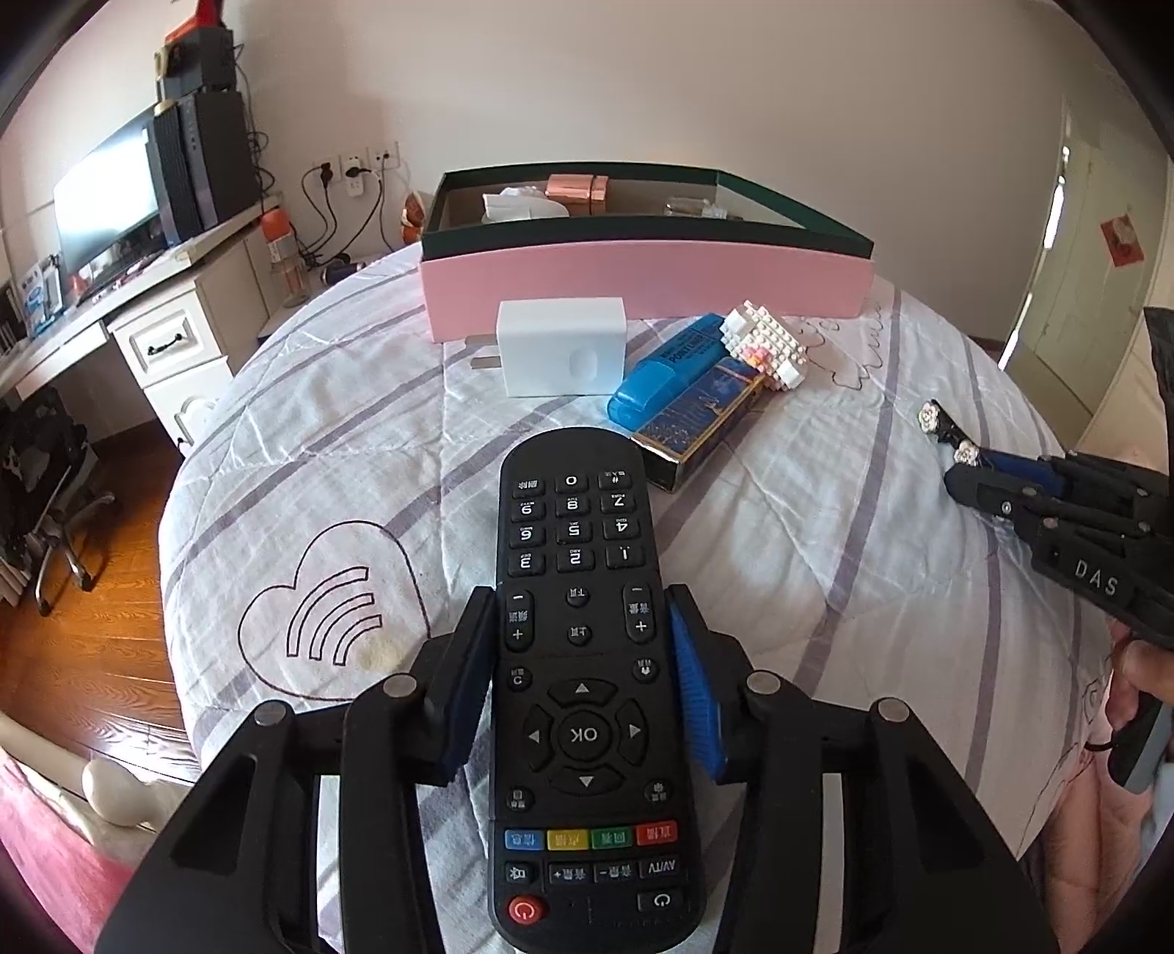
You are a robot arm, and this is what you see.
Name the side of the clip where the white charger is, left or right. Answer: left
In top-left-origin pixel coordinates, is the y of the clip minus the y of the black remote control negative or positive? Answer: negative
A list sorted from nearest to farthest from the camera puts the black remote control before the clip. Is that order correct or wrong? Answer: correct
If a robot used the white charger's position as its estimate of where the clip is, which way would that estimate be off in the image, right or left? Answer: left
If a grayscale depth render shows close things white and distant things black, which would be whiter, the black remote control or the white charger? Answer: the black remote control
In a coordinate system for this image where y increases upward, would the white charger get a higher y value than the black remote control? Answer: yes
